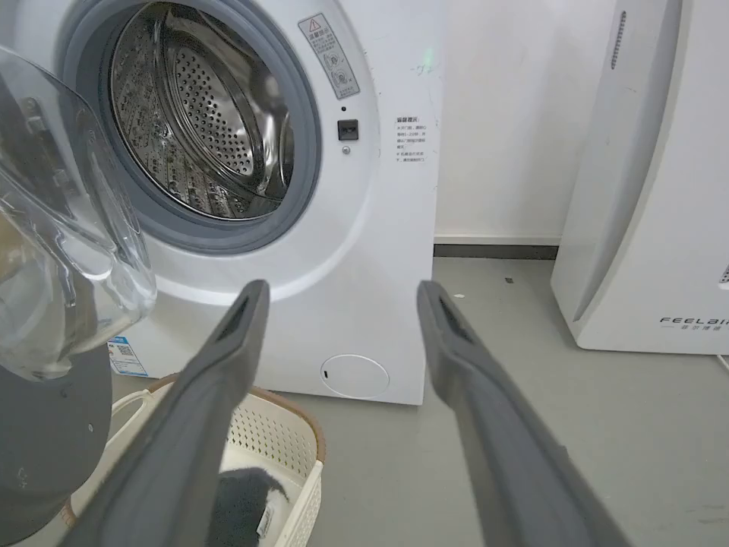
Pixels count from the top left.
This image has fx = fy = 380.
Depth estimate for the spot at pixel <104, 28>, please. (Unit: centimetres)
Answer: 39.1
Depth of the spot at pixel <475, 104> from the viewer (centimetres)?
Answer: 84.5
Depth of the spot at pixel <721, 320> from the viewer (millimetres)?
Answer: 672
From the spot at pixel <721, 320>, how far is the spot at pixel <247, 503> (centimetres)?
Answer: 81.6
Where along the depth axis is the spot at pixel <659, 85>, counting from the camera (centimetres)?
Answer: 50.2
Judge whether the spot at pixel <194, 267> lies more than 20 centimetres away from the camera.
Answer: Yes
